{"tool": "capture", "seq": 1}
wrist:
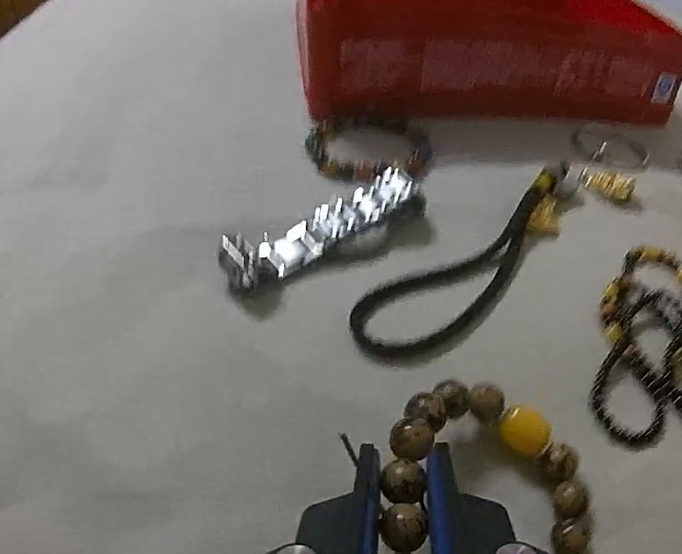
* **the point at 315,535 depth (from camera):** 85mm
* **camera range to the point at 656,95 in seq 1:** 276mm
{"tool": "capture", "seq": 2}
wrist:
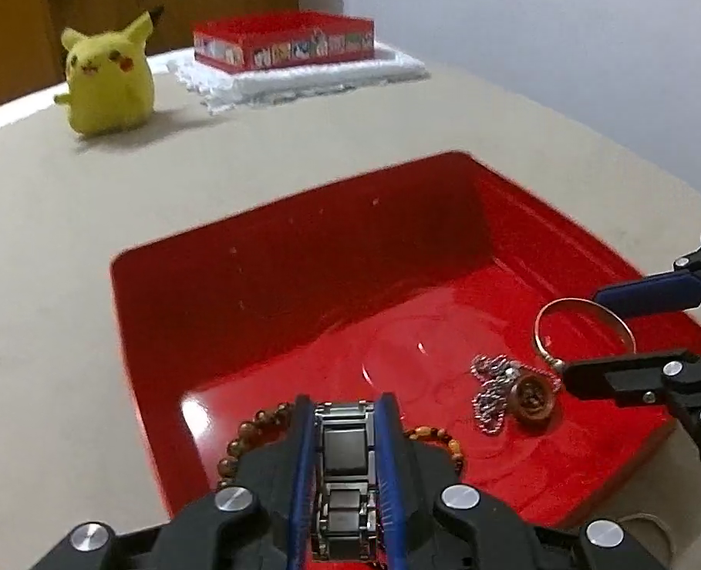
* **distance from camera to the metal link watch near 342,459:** 111mm
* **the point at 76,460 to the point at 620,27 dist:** 1271mm
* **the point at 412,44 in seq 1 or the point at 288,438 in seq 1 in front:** the point at 288,438 in seq 1
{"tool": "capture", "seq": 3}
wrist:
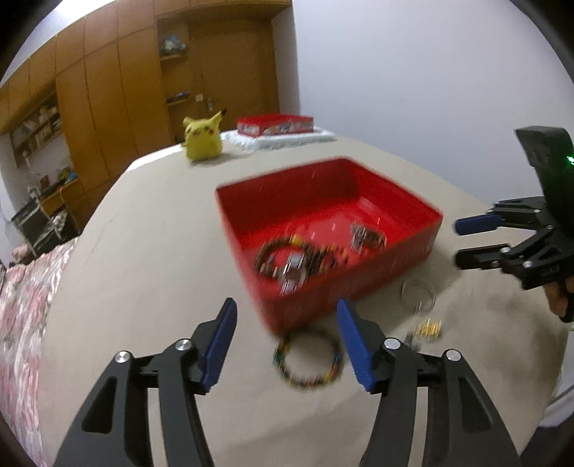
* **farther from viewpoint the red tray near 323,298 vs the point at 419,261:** the point at 419,261
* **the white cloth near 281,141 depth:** 687mm
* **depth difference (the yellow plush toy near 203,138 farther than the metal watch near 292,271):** 342mm
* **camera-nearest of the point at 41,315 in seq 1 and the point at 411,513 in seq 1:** the point at 411,513 in seq 1
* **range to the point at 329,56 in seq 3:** 1265mm
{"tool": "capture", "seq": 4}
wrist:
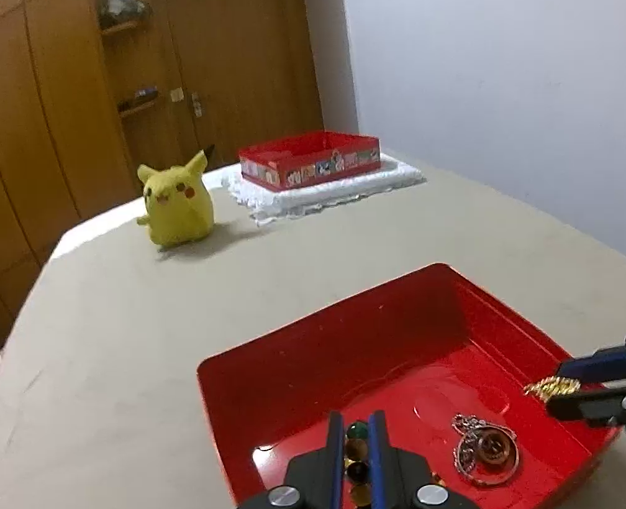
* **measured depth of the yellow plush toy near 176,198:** 614mm
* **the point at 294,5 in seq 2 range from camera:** 2414mm
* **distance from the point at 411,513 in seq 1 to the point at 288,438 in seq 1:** 55mm
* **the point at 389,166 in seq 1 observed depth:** 239mm
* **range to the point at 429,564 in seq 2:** 64mm
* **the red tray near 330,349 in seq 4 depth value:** 339mm
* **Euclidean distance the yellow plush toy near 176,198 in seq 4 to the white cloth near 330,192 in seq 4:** 276mm
